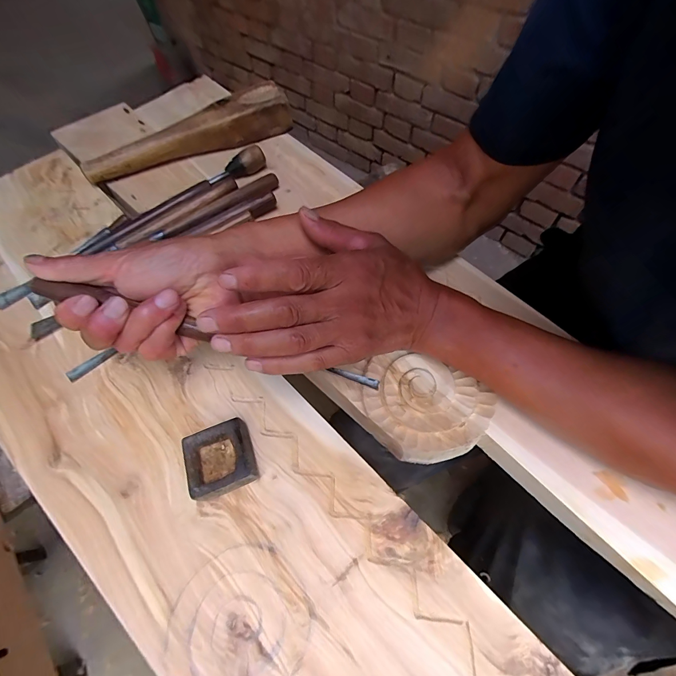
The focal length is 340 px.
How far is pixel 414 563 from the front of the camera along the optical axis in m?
0.24

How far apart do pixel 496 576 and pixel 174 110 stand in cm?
82.0

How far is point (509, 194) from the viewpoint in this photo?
0.31m

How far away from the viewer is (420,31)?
996 millimetres

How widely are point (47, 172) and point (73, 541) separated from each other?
476mm

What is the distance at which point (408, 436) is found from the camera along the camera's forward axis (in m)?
0.28

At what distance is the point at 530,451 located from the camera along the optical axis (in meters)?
0.27

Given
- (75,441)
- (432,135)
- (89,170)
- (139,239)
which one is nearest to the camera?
(75,441)

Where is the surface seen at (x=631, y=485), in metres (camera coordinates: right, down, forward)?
(0.223, 0.112, 0.254)

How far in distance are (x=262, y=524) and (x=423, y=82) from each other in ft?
4.25

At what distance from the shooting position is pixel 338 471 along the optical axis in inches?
10.73

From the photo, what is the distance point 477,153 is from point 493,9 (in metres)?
0.89

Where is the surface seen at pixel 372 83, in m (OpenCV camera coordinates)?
(0.126, -0.901, 1.211)

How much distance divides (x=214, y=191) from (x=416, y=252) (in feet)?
0.85

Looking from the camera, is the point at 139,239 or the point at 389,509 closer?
the point at 389,509

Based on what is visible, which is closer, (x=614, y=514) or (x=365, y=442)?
(x=614, y=514)

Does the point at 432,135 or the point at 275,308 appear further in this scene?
the point at 432,135

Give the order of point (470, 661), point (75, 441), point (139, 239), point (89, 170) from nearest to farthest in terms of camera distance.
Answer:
1. point (470, 661)
2. point (75, 441)
3. point (139, 239)
4. point (89, 170)

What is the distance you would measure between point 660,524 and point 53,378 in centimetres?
52.0

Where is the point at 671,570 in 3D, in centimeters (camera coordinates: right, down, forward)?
(22.8, 15.9, 22.8)

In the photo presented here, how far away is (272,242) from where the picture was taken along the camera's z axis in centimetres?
27.2

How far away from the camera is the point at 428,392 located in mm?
300

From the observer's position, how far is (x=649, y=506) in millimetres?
247
